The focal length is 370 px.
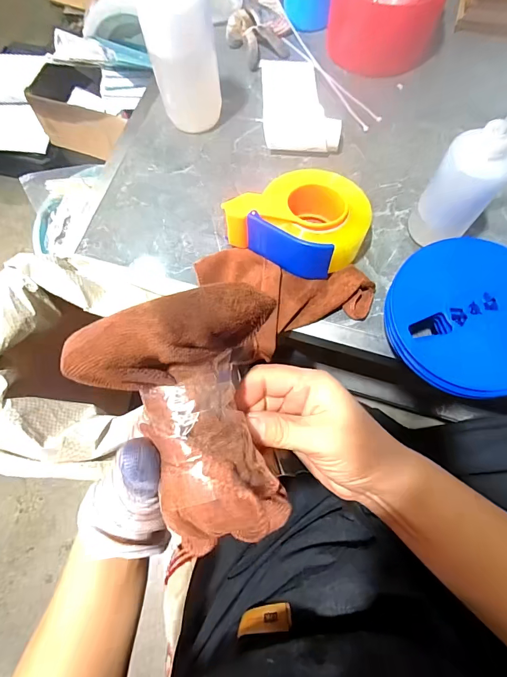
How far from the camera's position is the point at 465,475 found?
48.1cm

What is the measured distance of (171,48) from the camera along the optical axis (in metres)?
0.497

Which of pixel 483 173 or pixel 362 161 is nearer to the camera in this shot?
pixel 483 173

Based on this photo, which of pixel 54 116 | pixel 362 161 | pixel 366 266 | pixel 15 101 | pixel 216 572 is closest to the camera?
pixel 216 572

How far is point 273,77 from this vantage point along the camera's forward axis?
61.0cm

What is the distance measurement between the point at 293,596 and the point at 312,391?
241mm

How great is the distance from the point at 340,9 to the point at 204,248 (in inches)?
17.88

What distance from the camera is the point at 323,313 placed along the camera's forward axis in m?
0.472

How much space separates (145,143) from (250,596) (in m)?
0.637

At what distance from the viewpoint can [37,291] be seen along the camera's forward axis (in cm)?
46.8

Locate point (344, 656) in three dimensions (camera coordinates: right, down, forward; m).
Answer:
(0.065, 0.228, 0.268)

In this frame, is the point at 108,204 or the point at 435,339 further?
the point at 108,204

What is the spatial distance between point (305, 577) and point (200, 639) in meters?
0.146

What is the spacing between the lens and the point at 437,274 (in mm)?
416

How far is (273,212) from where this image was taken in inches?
18.12

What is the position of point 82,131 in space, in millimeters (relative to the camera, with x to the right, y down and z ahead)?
(-431, -520, 940)

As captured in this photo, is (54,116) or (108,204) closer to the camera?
(108,204)

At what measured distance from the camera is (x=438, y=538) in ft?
0.800

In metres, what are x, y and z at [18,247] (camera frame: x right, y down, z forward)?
(-0.681, -0.264, 1.080)

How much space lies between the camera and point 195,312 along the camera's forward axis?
17.6 cm

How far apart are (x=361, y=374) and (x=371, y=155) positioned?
41.5cm

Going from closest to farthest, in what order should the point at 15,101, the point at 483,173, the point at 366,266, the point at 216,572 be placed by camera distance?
the point at 483,173, the point at 216,572, the point at 366,266, the point at 15,101

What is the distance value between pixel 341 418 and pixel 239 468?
0.256 ft
